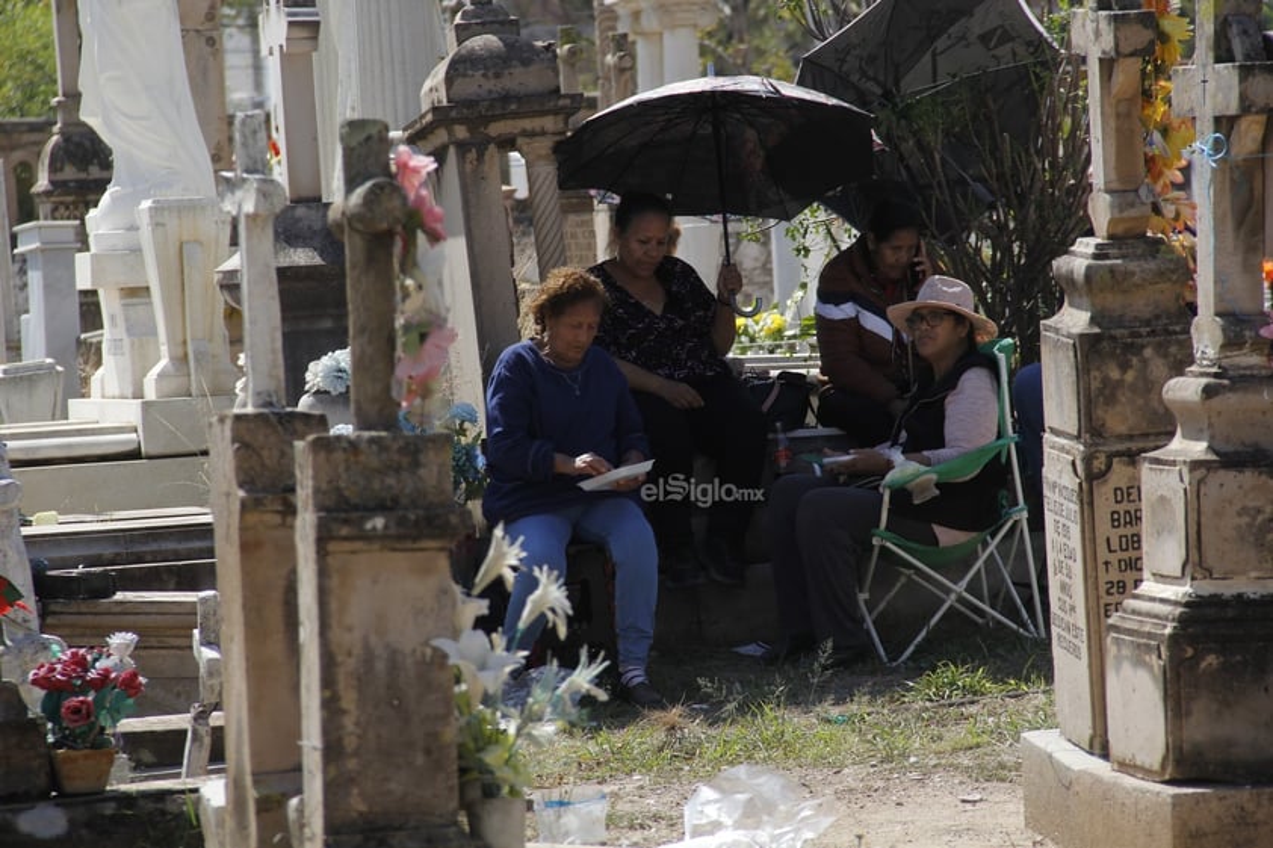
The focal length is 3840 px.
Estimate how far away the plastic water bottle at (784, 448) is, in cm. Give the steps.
Opposite edges: (779, 422), (782, 474)
Real size ≈ 20.2 cm
Apparent size = √((782 − 779)² + (474 − 422)²) = 52 px
Distance = focal length × real size / apparent size = 3840 × 20.2 / 52 = 1491.7 cm
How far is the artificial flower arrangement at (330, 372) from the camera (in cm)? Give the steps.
Opposite edges: (335, 349), (335, 396)
Real size ≈ 16.6 cm
Apparent size = 396 − 349 = 47 px
Distance = focal length × real size / apparent size = 3840 × 16.6 / 47 = 1356.3 cm
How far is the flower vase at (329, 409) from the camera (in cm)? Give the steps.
Opposite edges: (297, 409), (351, 409)
Real size ≈ 19.6 cm
Apparent size = 351 − 297 = 54 px
Distance = focal length × real size / apparent size = 3840 × 19.6 / 54 = 1393.8 cm
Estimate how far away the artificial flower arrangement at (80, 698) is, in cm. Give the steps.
Opposite edges: (28, 682), (146, 682)
Real size ≈ 29.4 cm
Apparent size = 146 − 28 = 118 px
Distance = focal length × real size / apparent size = 3840 × 29.4 / 118 = 956.7 cm
